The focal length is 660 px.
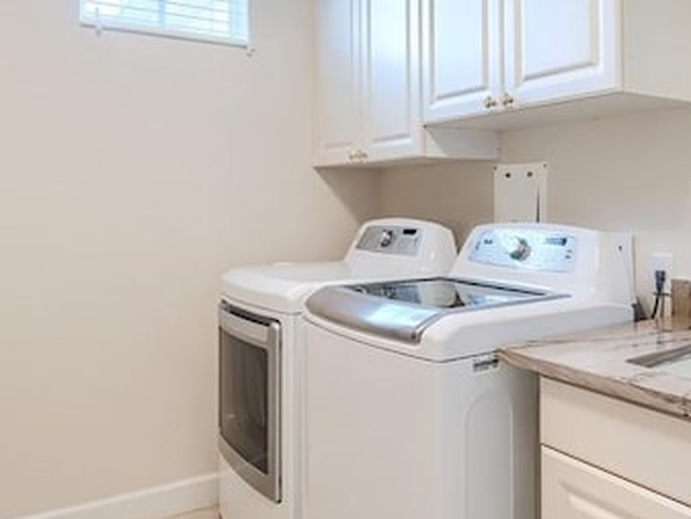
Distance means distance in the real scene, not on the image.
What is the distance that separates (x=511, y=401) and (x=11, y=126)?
1924 millimetres

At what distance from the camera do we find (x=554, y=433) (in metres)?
1.28

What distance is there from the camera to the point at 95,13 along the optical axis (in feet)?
8.16

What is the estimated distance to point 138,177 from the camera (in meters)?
2.59

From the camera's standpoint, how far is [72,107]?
8.15 ft

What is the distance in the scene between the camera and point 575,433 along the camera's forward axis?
1.23 m

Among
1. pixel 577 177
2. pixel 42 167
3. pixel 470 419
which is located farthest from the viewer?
pixel 42 167

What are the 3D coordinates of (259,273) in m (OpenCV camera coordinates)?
(-0.27, 0.04, 2.30)

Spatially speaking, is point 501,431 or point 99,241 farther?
point 99,241

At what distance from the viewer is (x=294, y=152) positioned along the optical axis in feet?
9.35

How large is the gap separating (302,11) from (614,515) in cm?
236

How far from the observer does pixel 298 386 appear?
1905 mm

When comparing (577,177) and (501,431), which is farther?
(577,177)

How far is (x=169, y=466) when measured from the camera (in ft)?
8.93

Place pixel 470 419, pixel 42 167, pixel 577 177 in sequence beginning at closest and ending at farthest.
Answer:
pixel 470 419
pixel 577 177
pixel 42 167

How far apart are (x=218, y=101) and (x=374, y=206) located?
83 cm

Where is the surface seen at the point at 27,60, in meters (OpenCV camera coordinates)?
(-1.06, -0.69, 2.41)

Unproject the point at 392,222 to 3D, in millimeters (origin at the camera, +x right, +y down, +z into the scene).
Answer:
(187, -144, 2504)

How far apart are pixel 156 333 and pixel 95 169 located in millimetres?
644

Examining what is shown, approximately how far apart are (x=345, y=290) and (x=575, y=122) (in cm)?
88

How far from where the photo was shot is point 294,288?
1.94 meters

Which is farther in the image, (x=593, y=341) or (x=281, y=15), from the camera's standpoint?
(x=281, y=15)

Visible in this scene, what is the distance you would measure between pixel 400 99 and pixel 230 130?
0.79 meters
